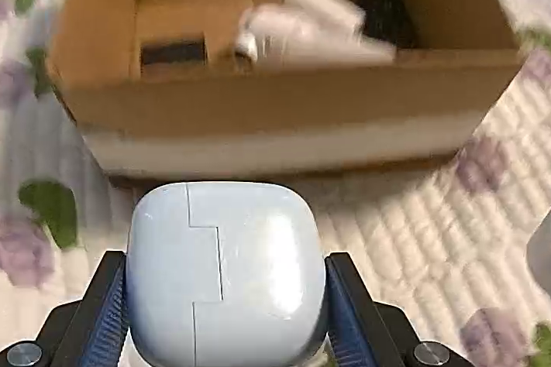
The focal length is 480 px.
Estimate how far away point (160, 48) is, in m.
0.260
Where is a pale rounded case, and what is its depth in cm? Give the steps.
Location: (225, 276)
Endpoints: (125, 282), (326, 275)
Apparent span = √((326 − 125)² + (282 − 275)²) = 201 px
Real span ≈ 4.6 cm
Distance = focal length × real span / apparent span = 480 × 4.6 / 201 = 11.0 cm
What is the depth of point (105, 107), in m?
0.196
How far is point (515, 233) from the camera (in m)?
0.231
